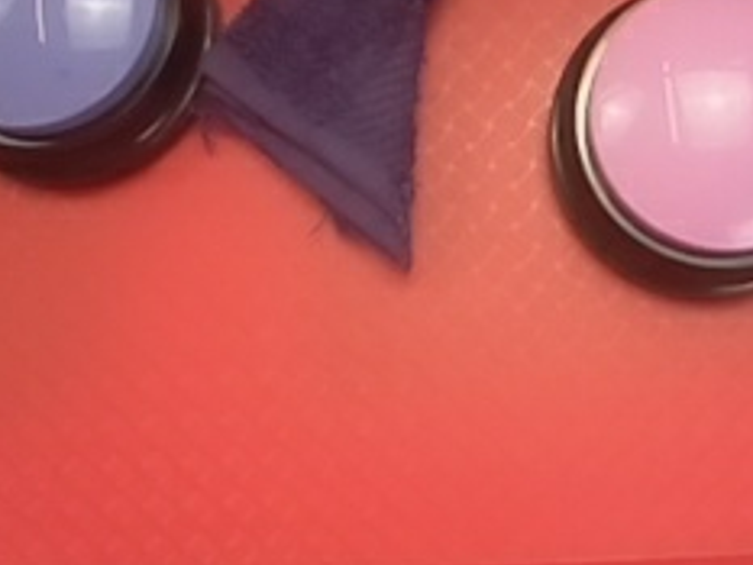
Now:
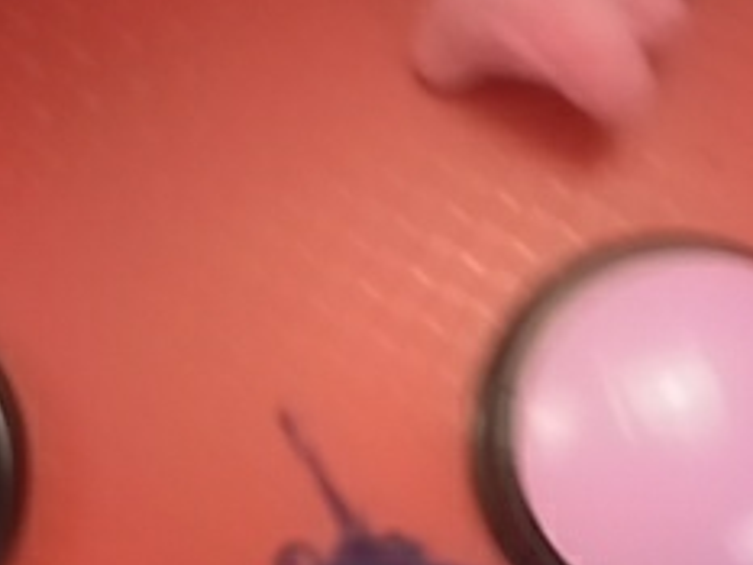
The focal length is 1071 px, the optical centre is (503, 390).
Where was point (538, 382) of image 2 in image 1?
[614, 45]
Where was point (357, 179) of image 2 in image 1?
out of view
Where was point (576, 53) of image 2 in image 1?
out of view
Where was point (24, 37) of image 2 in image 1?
out of view
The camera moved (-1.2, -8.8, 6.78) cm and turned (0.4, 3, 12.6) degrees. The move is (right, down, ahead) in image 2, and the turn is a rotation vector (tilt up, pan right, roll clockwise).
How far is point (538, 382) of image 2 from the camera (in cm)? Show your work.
Match in image 1: (614, 45)
Lens distortion: small
Without the rotation = (614, 45) rotated by (-0.4, -3, -12.6) degrees = (481, 44)
Parallax in y = 44 - 382 = -338 px
Pixels from centre = 44 - 390 = -346 px
Depth = (focal length * move down - pixels from centre * move ahead) / parallax = (1071 * (-8.8) - (-346) * 6.78) / (-338) = (-9424.8 - (-2345.88)) / (-338) = -7078.92 / (-338) = 20.9 cm
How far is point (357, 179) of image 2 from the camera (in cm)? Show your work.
Match in image 1: out of view, so can't triangulate
Depth by eye ~ 24.1 cm
